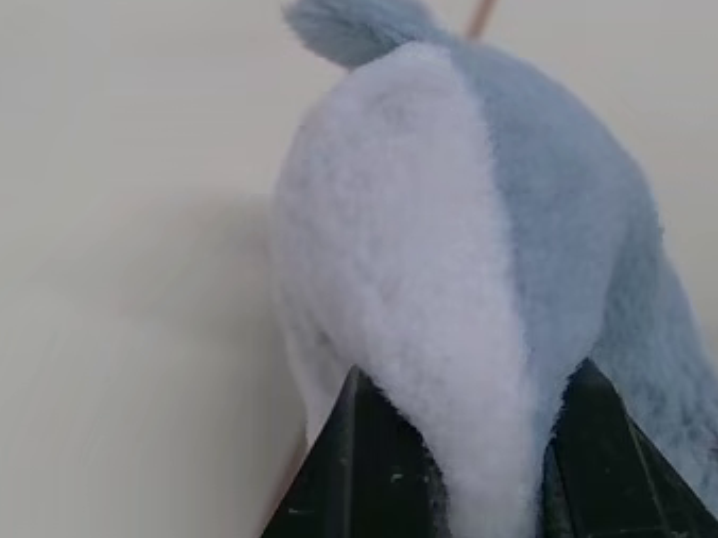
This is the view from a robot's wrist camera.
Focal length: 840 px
please estimate depth for the small grey-and-white plush charm @ column 476, row 251
Use cm. Tell me briefly.

The small grey-and-white plush charm @ column 476, row 251 sits about 7.2 cm away.

Is the distance from the camera to the spot at pixel column 712, row 443 smaller than the distance from the camera to the spot at pixel column 383, row 343?

No.

Where along the depth axis is the spot at pixel column 555, row 139, counting from the camera? Use cm. Tell me briefly.

Estimated at 8.5 cm.

